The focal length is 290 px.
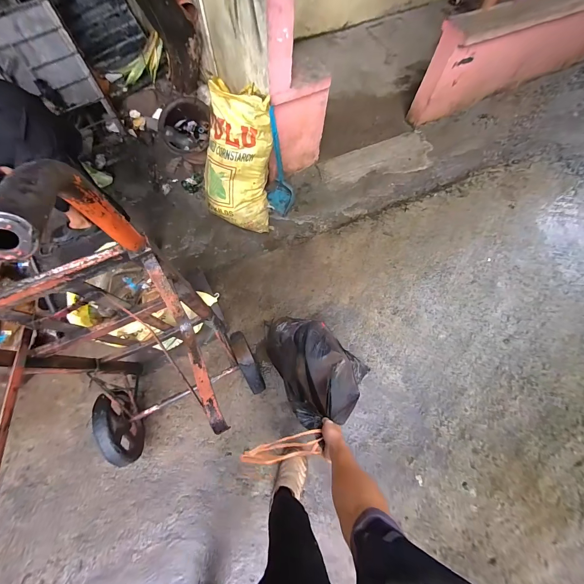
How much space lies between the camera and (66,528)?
1159 millimetres

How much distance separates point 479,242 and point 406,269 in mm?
566

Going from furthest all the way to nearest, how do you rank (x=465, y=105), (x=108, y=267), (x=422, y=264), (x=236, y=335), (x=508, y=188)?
(x=465, y=105), (x=508, y=188), (x=422, y=264), (x=236, y=335), (x=108, y=267)

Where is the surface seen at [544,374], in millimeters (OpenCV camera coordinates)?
(1242, 401, 1500)

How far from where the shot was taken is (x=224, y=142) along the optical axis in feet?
4.724

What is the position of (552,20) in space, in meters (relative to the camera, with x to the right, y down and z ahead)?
(1.637, -1.717, 1.806)

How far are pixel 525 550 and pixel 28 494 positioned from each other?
6.583 feet

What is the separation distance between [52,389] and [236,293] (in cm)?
97.3

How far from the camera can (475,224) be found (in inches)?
72.77

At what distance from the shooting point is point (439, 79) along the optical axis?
1872 millimetres

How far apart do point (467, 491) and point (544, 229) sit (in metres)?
1.585

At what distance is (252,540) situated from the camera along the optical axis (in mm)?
1176

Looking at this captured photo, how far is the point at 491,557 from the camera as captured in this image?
1175 mm

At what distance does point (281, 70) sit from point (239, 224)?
0.813 metres

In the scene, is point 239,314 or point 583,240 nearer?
point 239,314

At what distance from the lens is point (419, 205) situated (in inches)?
74.54

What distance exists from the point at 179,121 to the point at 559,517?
9.076 feet

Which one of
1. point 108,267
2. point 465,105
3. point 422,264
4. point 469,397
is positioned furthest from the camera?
point 465,105

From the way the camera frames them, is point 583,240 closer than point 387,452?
No

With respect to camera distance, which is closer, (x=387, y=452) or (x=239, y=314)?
(x=387, y=452)

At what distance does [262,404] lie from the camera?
4.464ft

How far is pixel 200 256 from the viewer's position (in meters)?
1.759

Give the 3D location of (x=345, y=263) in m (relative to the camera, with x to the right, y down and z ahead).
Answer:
(0.308, -0.173, 1.704)
